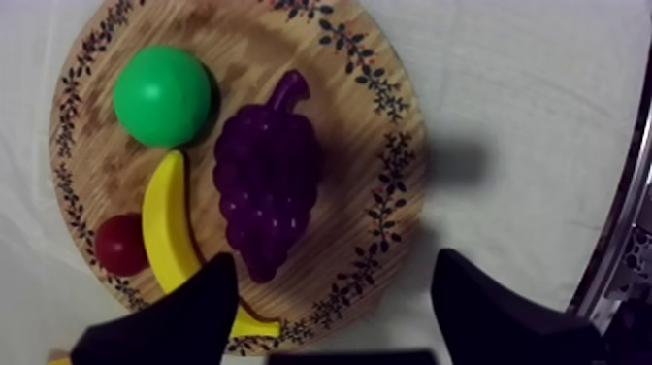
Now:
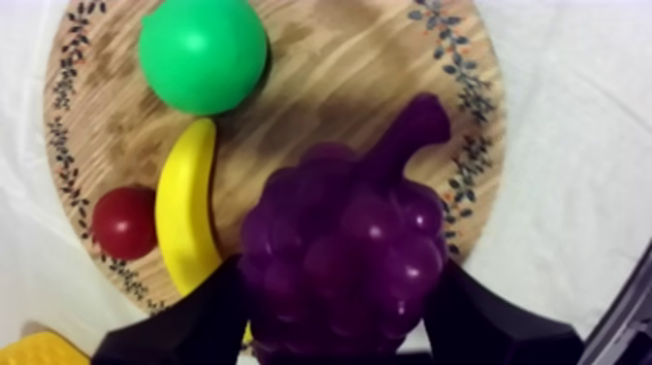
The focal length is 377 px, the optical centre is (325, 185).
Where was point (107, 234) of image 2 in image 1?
[107, 255]
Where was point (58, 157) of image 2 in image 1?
[66, 197]
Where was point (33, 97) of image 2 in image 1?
[41, 149]
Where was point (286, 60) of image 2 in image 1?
[232, 95]
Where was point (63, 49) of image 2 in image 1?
[61, 107]
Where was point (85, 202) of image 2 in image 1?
[91, 233]
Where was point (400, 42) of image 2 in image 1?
[316, 65]
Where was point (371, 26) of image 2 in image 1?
[292, 56]
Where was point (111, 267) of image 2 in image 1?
[116, 287]
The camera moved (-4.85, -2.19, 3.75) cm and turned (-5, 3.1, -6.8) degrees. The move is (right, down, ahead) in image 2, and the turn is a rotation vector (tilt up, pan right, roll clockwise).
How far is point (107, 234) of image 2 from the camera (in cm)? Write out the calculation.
In image 1: (107, 255)
Lens distortion: too large to triangulate
Depth ≈ 20.8 cm
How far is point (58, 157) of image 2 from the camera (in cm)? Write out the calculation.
In image 1: (66, 197)
Lens distortion: too large to triangulate
Depth ≈ 23.9 cm
